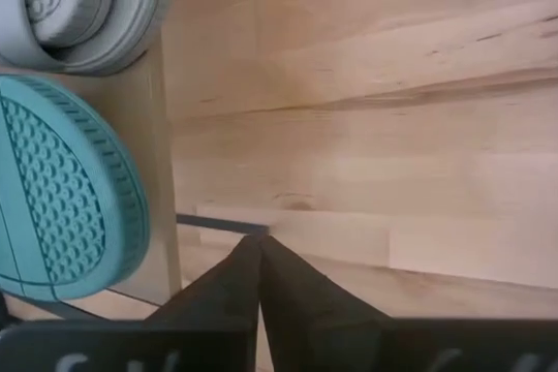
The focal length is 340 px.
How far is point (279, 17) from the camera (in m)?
0.282
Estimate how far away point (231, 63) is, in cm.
31.4
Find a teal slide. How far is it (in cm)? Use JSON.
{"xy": [24, 203], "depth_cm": 14.1}
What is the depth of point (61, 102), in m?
0.128
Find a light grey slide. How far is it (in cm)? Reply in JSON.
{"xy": [63, 36], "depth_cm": 15.3}
